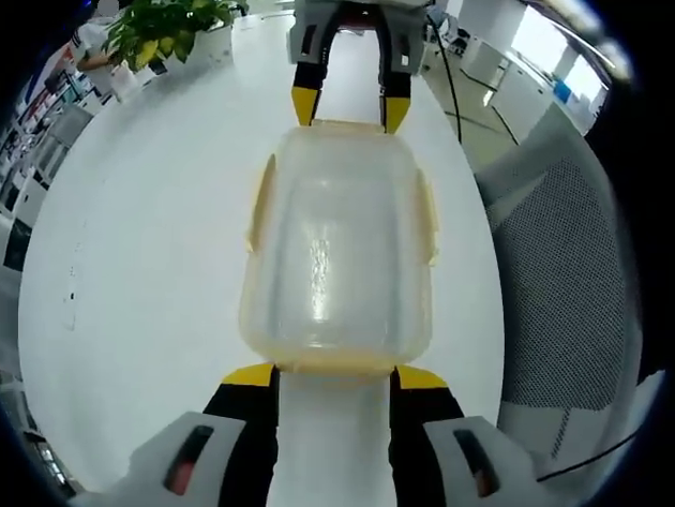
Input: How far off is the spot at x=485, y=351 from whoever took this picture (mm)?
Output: 180 mm
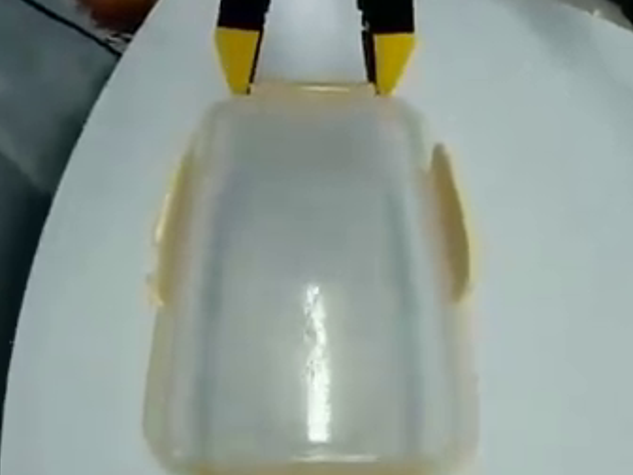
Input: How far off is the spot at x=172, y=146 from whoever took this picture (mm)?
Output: 274 mm
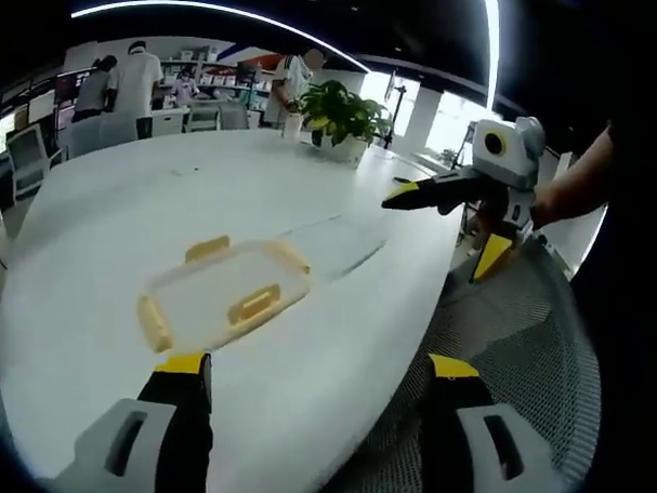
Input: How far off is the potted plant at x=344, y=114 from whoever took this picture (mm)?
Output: 761 mm
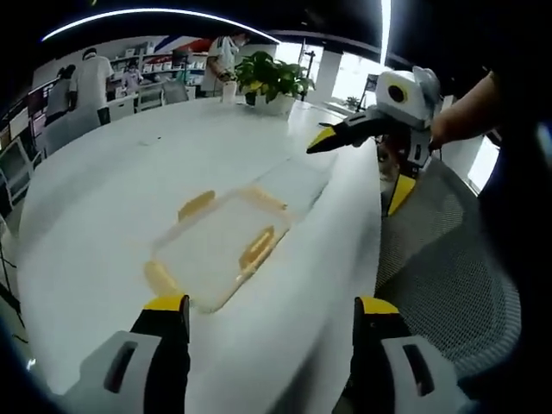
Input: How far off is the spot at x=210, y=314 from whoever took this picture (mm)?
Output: 146 mm
